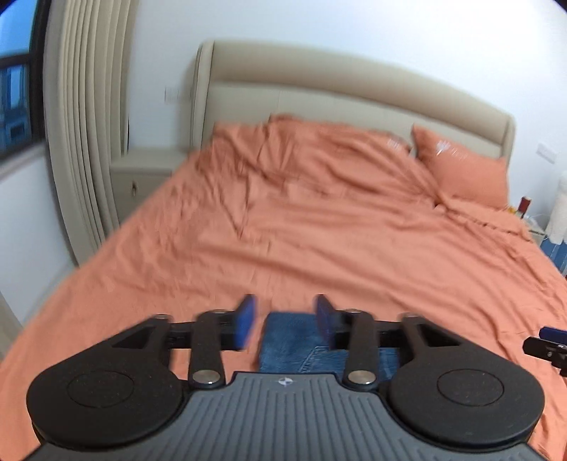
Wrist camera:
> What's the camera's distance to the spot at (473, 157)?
111.9 centimetres
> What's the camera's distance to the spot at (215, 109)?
121.7 centimetres
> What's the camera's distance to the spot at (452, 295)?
54.5 centimetres
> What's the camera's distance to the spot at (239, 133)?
107.5 centimetres
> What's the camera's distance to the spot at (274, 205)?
77.7 centimetres
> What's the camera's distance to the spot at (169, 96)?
129.7 centimetres
